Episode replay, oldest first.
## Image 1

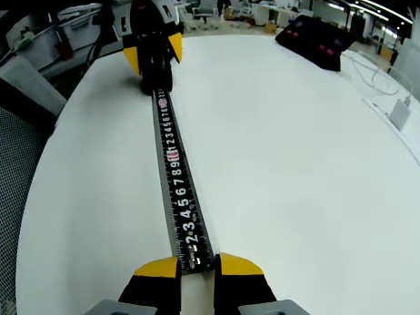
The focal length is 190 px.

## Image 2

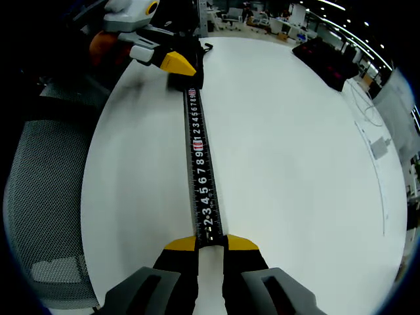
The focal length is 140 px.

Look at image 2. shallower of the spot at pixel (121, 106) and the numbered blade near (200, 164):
The numbered blade near (200, 164)
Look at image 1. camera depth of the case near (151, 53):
246 millimetres
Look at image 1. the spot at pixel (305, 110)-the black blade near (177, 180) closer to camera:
The black blade near (177, 180)
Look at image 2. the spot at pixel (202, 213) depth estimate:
113 millimetres
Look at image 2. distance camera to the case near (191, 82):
193 millimetres
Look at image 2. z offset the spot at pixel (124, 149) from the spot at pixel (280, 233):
47 millimetres
